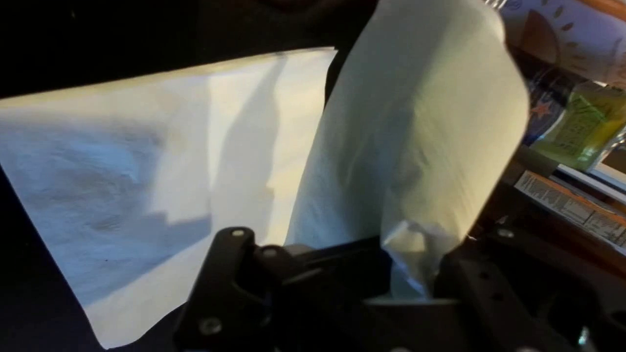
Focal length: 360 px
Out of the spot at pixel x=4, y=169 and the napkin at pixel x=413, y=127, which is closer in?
The napkin at pixel x=413, y=127.
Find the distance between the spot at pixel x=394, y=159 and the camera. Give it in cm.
~11.8 cm.
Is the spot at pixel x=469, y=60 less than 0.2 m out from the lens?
Yes.
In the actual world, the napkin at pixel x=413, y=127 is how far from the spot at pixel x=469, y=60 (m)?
~0.028 m.
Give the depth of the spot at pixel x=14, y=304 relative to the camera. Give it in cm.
~18.0 cm.
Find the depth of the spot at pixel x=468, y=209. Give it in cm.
~11.2 cm.
